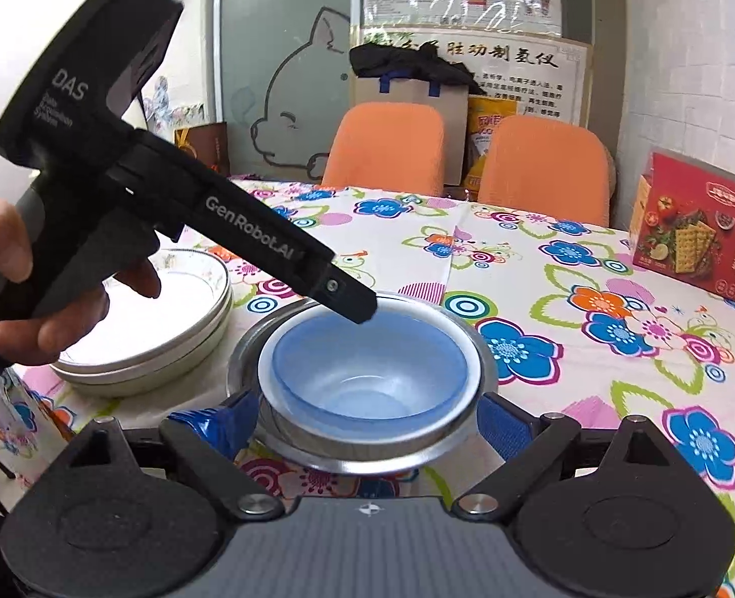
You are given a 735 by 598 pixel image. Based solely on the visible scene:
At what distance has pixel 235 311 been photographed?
0.32 metres

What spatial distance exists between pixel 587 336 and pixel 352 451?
0.825ft

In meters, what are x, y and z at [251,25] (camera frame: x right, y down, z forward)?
(-0.573, -1.341, 1.433)

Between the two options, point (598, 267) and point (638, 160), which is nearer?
point (598, 267)

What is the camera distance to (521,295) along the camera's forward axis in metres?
0.35

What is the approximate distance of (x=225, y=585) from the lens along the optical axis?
0.04m

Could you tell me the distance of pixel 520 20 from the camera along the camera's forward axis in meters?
1.04

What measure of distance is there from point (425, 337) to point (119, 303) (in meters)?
0.31

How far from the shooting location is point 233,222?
4.37 inches

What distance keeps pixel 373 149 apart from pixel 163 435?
1.07m

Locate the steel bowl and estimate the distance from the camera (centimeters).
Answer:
(290, 446), 13.4 centimeters

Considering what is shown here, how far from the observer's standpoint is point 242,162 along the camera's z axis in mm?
1836

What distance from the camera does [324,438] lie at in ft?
0.44

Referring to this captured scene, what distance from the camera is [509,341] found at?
0.28 meters

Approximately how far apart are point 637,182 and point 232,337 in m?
1.20

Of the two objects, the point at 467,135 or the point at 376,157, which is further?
the point at 467,135

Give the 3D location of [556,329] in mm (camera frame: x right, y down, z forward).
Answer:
(163, 26, 298)

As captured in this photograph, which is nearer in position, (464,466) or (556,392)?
(464,466)
